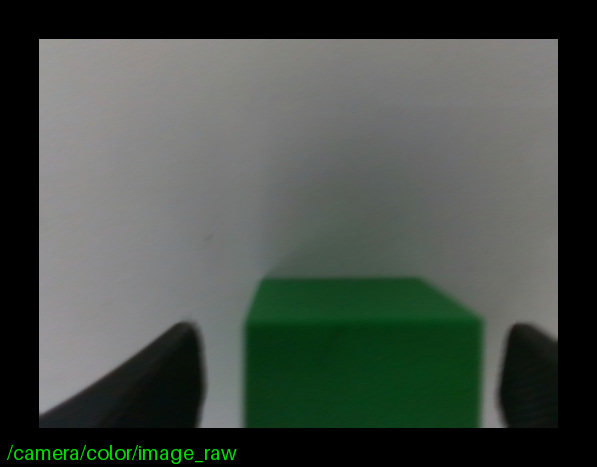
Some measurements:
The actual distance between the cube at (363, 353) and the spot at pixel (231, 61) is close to 94 mm.
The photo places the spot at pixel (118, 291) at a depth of 151 mm.
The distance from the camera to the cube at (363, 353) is 117 mm.
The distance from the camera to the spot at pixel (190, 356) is 110 mm.
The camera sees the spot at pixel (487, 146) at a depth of 155 mm.
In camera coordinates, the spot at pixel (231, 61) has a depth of 149 mm.
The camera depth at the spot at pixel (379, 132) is 152 mm.
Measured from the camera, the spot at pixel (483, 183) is 155 mm away.
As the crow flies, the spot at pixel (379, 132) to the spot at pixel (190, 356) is 88 mm.
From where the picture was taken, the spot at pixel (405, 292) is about 153 mm away.
